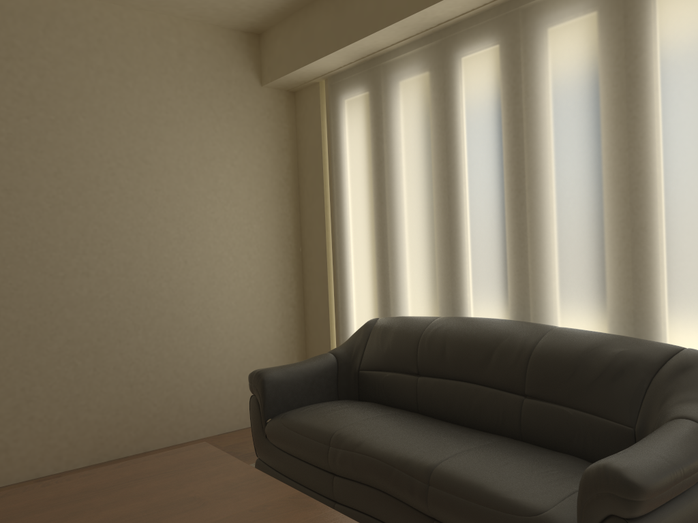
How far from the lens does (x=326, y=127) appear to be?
453cm

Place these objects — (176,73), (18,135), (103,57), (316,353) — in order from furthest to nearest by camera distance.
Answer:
(316,353)
(176,73)
(103,57)
(18,135)

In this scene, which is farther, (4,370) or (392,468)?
(4,370)

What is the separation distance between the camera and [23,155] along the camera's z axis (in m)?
3.66

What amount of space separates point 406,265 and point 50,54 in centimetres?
259

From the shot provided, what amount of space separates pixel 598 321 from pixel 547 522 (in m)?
1.21

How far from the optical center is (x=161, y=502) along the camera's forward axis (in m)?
2.05

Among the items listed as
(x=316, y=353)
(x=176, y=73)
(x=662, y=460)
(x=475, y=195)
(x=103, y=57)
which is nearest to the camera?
(x=662, y=460)

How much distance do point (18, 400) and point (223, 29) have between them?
289 centimetres

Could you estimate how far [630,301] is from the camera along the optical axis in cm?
274

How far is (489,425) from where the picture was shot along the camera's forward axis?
2844mm

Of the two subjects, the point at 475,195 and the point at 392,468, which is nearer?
the point at 392,468

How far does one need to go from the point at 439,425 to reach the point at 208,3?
122 inches

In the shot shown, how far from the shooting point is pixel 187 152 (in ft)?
14.1

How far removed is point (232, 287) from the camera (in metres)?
4.51

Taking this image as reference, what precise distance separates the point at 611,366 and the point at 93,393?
122 inches

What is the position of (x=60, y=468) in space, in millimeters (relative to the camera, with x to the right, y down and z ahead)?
(-1798, 1289, 3765)

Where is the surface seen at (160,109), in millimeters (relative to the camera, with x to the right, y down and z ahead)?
(-1303, -1054, 4181)

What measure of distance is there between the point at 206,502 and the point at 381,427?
1.04 m

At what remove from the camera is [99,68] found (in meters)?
3.93

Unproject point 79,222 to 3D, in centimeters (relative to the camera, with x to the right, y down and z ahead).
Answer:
(-172, -25, 385)

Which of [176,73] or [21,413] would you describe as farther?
[176,73]

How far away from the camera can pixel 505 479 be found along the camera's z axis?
2.19 metres
